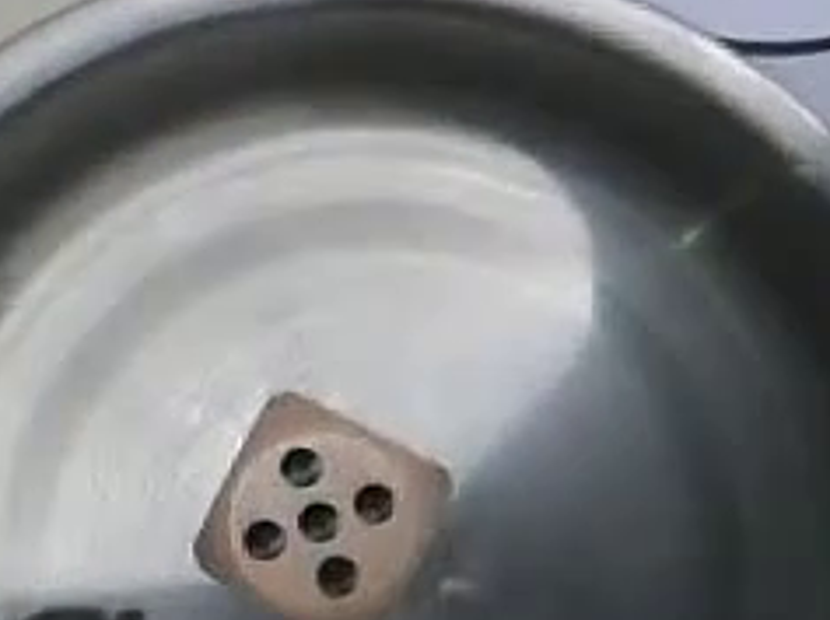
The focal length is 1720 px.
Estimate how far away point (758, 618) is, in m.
0.278
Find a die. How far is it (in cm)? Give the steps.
Position in the image: (320, 530)
Edge pixels: (230, 476), (418, 570)
Span in the image = sqrt((418 - 230)^2 + (570 - 476)^2) = 210 px
Physical span: about 3.0 cm
Depth = focal length * physical span / span in the image = 1720 * 3.0 / 210 = 24.6 cm
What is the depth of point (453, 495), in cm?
27.6
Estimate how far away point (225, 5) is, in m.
0.236
